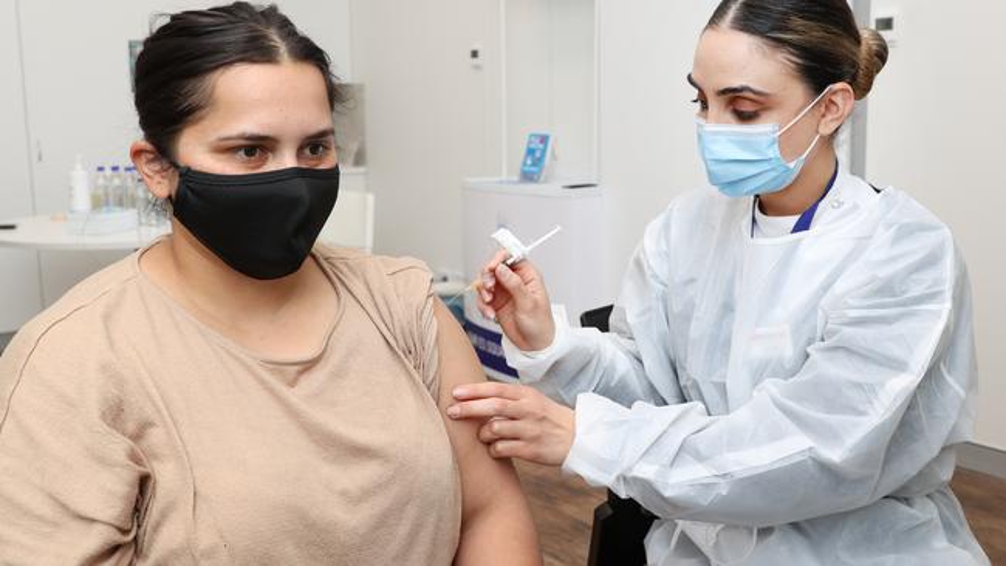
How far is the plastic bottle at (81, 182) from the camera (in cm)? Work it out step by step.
Edge pixels: (79, 159), (80, 213)
Actual span ≈ 21.6 cm
Apparent span = √((80 - 79)² + (213 - 159)²) = 54 px
Focal length ≈ 960 px
Distance from the camera = focal length × actual span / apparent span = 960 × 21.6 / 54 = 384.0 cm
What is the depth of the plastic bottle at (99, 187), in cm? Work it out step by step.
Edge pixels: (99, 165), (100, 209)
Actual span ≈ 18.3 cm
Apparent span = √((100 - 99)² + (209 - 165)²) = 44 px
Distance from the camera = focal length × actual span / apparent span = 960 × 18.3 / 44 = 399.3 cm
